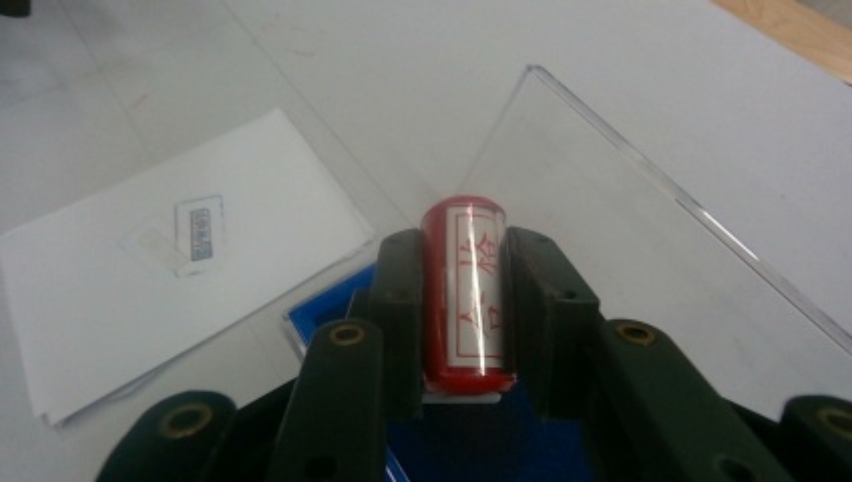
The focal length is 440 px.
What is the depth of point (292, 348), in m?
0.193
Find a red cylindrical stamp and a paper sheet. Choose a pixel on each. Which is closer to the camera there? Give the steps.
Red cylindrical stamp: at (463, 225), depth ≈ 9.7 cm
Paper sheet: at (143, 268), depth ≈ 20.7 cm
Compare the depths: 9.7 < 20.7
Closer: red cylindrical stamp
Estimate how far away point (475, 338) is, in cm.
8.6
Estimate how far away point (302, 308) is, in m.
0.185
